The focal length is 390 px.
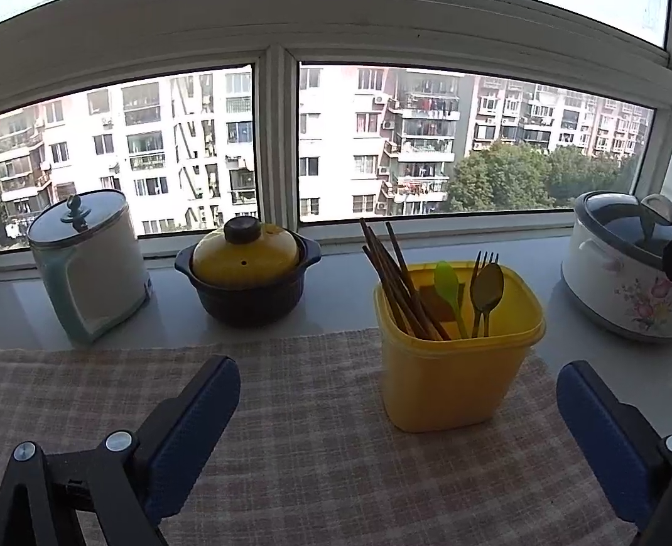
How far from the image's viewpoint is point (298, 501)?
0.306 metres

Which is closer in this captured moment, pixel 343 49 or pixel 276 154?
pixel 343 49

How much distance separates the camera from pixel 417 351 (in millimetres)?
281

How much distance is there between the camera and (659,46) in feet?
1.816

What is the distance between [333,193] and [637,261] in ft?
1.637

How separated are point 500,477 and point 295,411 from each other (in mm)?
219

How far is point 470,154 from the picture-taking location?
66.8 centimetres

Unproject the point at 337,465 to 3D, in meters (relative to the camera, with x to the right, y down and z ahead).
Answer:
(-0.004, 0.184, 0.338)

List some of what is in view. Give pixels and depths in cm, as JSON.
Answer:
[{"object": "checked cloth", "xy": [80, 401], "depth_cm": 37.7}, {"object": "green spoon", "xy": [449, 288], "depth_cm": 36.4}, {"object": "yellow-lidded clay pot", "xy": [245, 272], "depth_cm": 45.8}, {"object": "brown spoon", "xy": [488, 288], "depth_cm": 36.2}, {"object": "white jug kettle", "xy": [86, 269], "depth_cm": 42.2}, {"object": "yellow tub", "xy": [446, 375], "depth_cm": 29.9}]

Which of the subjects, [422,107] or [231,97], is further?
[422,107]

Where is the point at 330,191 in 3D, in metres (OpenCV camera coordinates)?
(-0.012, -0.142, 0.671)

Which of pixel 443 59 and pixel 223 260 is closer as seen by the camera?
pixel 223 260

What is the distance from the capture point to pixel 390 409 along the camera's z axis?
14.55 inches

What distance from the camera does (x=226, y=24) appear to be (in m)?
0.434

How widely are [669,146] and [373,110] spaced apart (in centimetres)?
74.9

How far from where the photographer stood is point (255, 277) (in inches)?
18.12

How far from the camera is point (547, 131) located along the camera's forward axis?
0.657m

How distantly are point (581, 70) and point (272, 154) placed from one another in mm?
566
